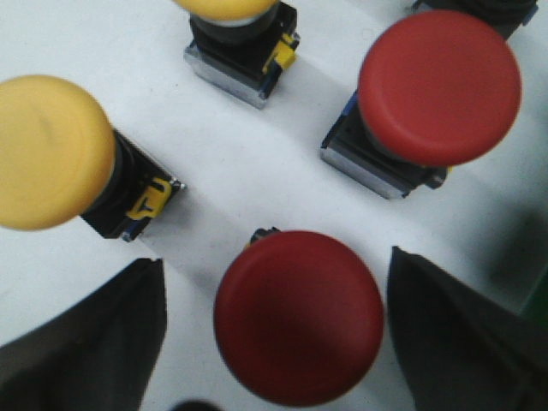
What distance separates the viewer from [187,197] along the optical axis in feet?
0.56

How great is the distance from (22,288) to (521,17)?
8.26 inches

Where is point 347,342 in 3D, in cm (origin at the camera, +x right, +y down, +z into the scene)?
(1.6, 3.4, 9.1)

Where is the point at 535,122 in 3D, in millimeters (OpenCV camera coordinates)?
(107, -27, 175)

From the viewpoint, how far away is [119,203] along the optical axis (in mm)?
132

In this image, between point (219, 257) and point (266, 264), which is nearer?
point (266, 264)

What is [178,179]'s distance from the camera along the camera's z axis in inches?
6.80

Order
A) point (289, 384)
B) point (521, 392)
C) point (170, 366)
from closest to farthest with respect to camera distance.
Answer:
point (521, 392) → point (289, 384) → point (170, 366)

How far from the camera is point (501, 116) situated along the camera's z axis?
9.8cm

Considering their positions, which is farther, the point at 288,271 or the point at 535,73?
the point at 535,73

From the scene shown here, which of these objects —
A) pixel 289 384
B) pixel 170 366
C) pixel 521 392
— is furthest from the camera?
pixel 170 366

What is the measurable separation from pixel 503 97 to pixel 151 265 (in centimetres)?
9.4

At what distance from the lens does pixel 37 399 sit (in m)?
0.06

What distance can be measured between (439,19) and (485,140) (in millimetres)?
31

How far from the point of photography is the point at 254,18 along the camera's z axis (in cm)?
11.3

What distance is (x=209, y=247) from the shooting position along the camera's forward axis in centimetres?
16.9

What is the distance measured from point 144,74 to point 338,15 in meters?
0.09

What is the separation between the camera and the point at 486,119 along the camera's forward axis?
9.8 centimetres

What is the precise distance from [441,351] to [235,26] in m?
0.10

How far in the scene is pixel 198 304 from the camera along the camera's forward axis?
0.544 feet

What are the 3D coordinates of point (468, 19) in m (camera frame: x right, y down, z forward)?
(0.046, -0.040, 0.101)

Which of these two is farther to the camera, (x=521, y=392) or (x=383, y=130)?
(x=383, y=130)

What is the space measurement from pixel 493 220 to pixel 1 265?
19.7 centimetres
